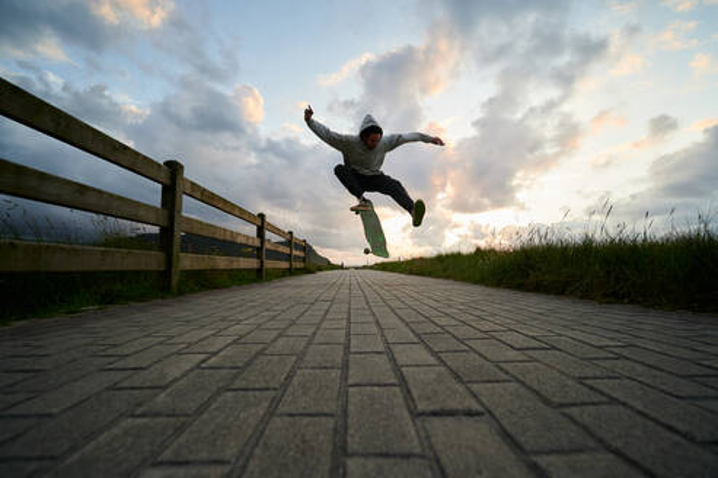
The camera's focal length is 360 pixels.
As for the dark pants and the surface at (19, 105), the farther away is the dark pants.
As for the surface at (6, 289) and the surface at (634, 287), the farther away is the surface at (634, 287).
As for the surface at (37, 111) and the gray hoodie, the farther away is the gray hoodie.
